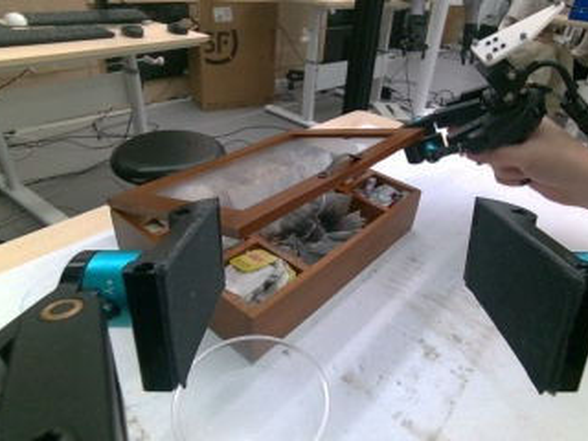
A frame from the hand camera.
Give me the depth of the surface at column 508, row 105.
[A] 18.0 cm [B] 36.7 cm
[B]
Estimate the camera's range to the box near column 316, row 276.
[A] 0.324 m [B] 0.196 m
[A]
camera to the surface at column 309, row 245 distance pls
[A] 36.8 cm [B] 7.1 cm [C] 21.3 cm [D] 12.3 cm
[A]
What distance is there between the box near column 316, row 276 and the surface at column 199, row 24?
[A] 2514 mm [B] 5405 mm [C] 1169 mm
[A]
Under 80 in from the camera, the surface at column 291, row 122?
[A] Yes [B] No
[B]
